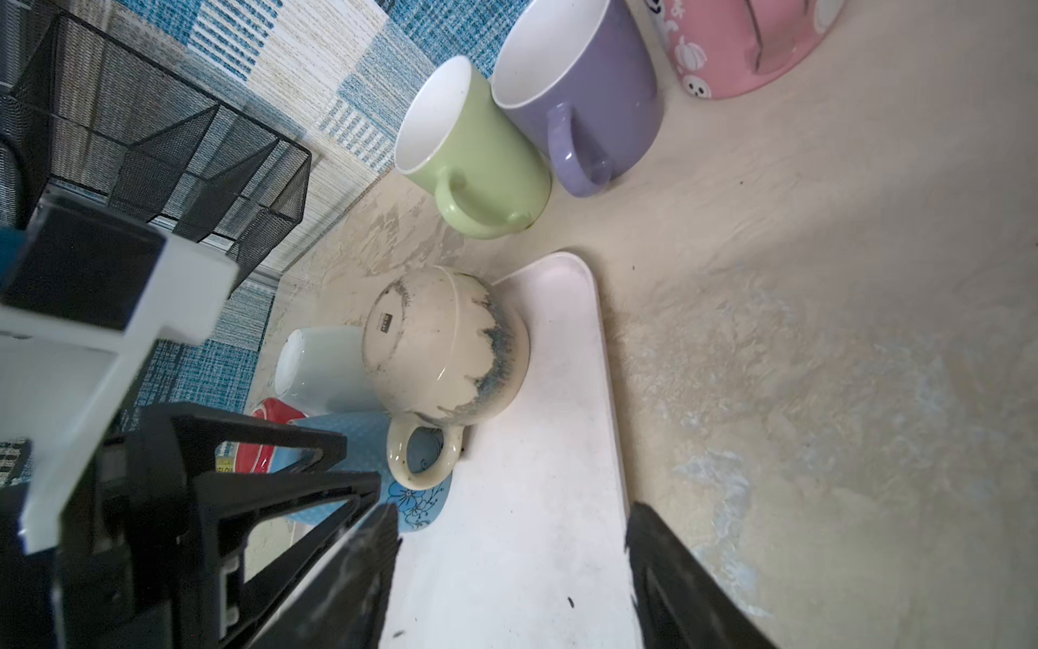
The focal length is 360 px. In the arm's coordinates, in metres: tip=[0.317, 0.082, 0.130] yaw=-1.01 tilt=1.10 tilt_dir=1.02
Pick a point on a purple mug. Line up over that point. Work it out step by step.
Purple mug: pixel (574, 88)
Where the gripper would land: (677, 525)
Offset right in the image: about 0.013 m (measured parallel to the ground, though from here the point appears left of the landing spot)
Offset up in the image: about 0.194 m
Image right, in the arm's axes = (cos(yaw), sin(yaw)) = (cos(-1.01), sin(-1.01)) = (0.532, -0.847)
Image up, in the arm's axes = (-sin(yaw), cos(yaw)) = (0.847, 0.532)
Move = offset right * image right + offset up * image up = 0.013 * (0.532, -0.847) + 0.194 * (0.847, 0.532) = (0.171, 0.092) m
New position = tip + move = (0.317, 0.082) + (0.171, 0.092) = (0.488, 0.174) m
Distance to move = sqrt(0.171^2 + 0.092^2) = 0.194 m
Lined up before the move (within 0.02 m)? 0.194 >= 0.02, so no
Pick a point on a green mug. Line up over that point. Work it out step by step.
Green mug: pixel (463, 152)
Where the gripper would land: (677, 525)
Offset right in the image: about -0.064 m
Offset up in the image: about 0.199 m
Image right, in the arm's axes = (cos(yaw), sin(yaw)) = (cos(-1.01), sin(-1.01)) = (0.532, -0.847)
Image up, in the arm's axes = (-sin(yaw), cos(yaw)) = (0.847, 0.532)
Move = offset right * image right + offset up * image up = -0.064 * (0.532, -0.847) + 0.199 * (0.847, 0.532) = (0.135, 0.160) m
New position = tip + move = (0.317, 0.082) + (0.135, 0.160) = (0.452, 0.242) m
Distance to move = sqrt(0.135^2 + 0.160^2) = 0.209 m
Lined up before the move (within 0.02 m)? 0.209 >= 0.02, so no
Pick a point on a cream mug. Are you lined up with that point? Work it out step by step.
Cream mug: pixel (445, 336)
Where the gripper would land: (677, 525)
Offset right in the image: about -0.084 m
Offset up in the image: about 0.088 m
Image right, in the arm's axes = (cos(yaw), sin(yaw)) = (cos(-1.01), sin(-1.01)) = (0.532, -0.847)
Image up, in the arm's axes = (-sin(yaw), cos(yaw)) = (0.847, 0.532)
Move = offset right * image right + offset up * image up = -0.084 * (0.532, -0.847) + 0.088 * (0.847, 0.532) = (0.030, 0.118) m
New position = tip + move = (0.317, 0.082) + (0.030, 0.118) = (0.347, 0.200) m
Distance to move = sqrt(0.030^2 + 0.118^2) = 0.122 m
Lined up (within 0.02 m)? 0.122 >= 0.02, so no
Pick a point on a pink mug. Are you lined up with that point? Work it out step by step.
Pink mug: pixel (733, 44)
Where the gripper would land: (677, 525)
Offset right in the image: about 0.084 m
Offset up in the image: about 0.203 m
Image right, in the arm's axes = (cos(yaw), sin(yaw)) = (cos(-1.01), sin(-1.01)) = (0.532, -0.847)
Image up, in the arm's axes = (-sin(yaw), cos(yaw)) = (0.847, 0.532)
Move = offset right * image right + offset up * image up = 0.084 * (0.532, -0.847) + 0.203 * (0.847, 0.532) = (0.217, 0.037) m
New position = tip + move = (0.317, 0.082) + (0.217, 0.037) = (0.534, 0.119) m
Distance to move = sqrt(0.217^2 + 0.037^2) = 0.220 m
Lined up (within 0.02 m)? 0.220 >= 0.02, so no
